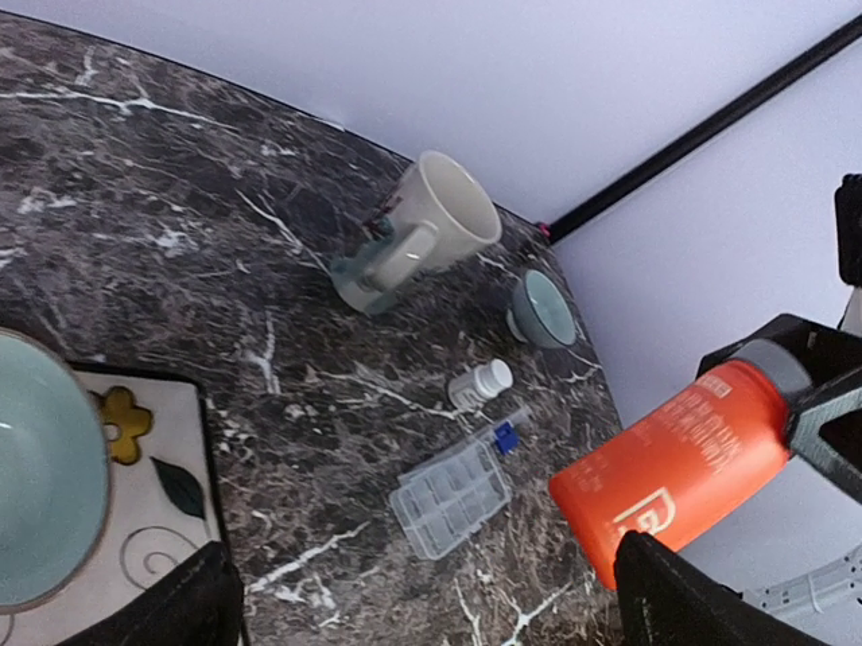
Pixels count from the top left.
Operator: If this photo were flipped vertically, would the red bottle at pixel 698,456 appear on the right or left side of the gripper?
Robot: right
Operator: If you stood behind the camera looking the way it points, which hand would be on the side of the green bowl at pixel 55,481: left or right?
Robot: left
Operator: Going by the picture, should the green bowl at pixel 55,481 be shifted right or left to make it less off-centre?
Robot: right
